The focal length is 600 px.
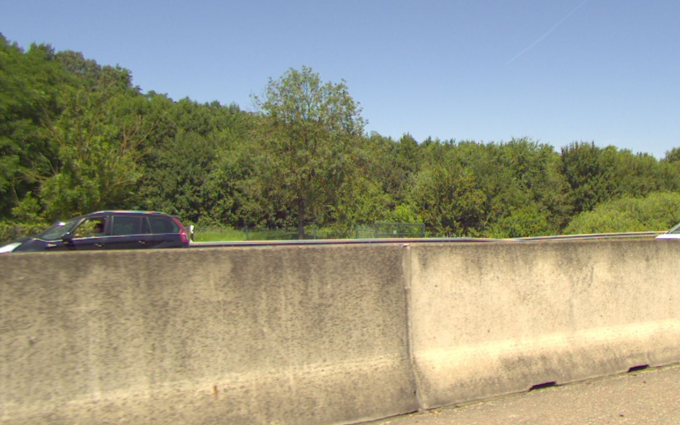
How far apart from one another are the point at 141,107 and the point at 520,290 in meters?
75.5

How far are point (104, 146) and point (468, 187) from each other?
3519 cm

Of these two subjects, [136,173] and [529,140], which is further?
[529,140]

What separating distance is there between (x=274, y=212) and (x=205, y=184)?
9230 millimetres

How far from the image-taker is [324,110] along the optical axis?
4193cm

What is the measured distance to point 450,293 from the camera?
4.70 metres

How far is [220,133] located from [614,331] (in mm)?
70263

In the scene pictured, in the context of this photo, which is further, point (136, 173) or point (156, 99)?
point (156, 99)

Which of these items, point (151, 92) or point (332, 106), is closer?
point (332, 106)

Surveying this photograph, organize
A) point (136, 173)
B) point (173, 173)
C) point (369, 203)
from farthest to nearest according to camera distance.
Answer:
point (173, 173)
point (369, 203)
point (136, 173)

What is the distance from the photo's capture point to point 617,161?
5827 cm

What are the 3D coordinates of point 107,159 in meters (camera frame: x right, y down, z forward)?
(-10.04, -2.25, 27.09)

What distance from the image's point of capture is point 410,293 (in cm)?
455

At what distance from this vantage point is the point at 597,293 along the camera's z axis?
5401 millimetres

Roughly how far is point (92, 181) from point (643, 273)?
2476cm

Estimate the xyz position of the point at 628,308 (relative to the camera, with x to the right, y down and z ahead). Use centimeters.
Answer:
(277, 89, 560)

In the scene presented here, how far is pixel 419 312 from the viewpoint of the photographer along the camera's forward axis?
454cm

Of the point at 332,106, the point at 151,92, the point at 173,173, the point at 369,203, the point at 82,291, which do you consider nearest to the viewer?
the point at 82,291

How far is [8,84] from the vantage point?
174 feet

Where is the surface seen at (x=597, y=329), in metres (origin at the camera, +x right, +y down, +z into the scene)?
(2.35, 1.03, 5.37)

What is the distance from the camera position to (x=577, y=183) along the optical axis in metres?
55.9

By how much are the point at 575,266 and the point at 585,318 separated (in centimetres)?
46

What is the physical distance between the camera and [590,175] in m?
57.0
